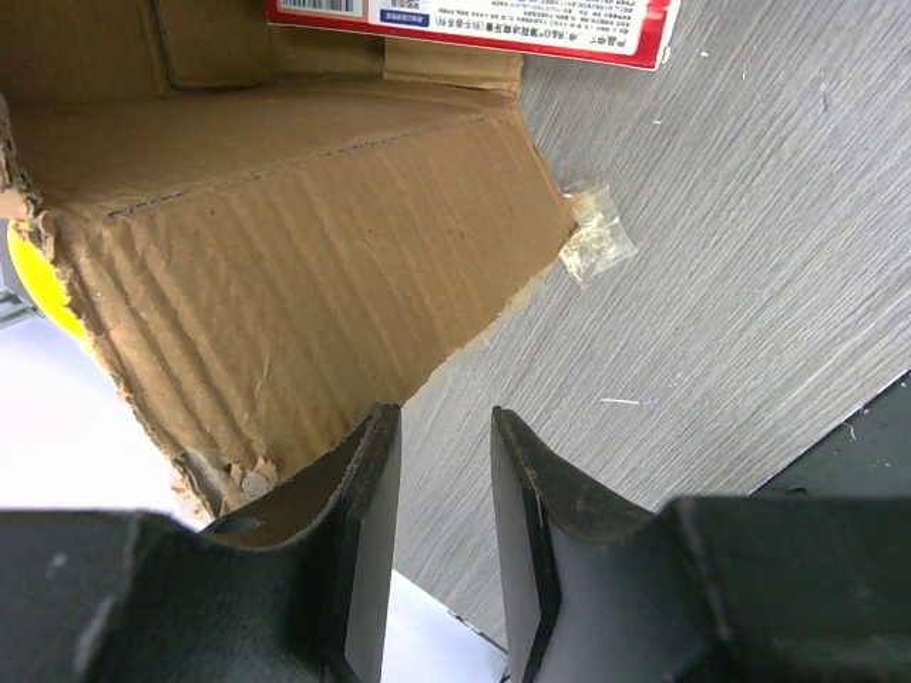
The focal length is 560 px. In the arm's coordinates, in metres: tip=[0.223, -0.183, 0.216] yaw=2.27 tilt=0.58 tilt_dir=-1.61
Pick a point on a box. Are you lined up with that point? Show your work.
Box: at (612, 32)
Spot straight below the gripper: (605, 222)
Gap right in the image ≈ 0.002 m
Gap up in the image ≈ 0.092 m
Image right, in the arm's axes = (cos(yaw), sin(yaw)) = (cos(2.27), sin(2.27)) = (-0.644, 0.765)
Image up, in the arm's axes = (-sin(yaw), cos(yaw)) = (-0.765, -0.644)
Move = gap right · image right + gap up · image up = 0.002 · (-0.644, 0.765) + 0.092 · (-0.765, -0.644) = (-0.072, -0.058) m
Target = tip + move = (0.223, -0.183) + (-0.072, -0.058) = (0.151, -0.241) m
Distance to move = √((-0.072)² + (-0.058)²) = 0.092 m
Lined up (within 0.02 m)? 0.092 ≥ 0.02, so no
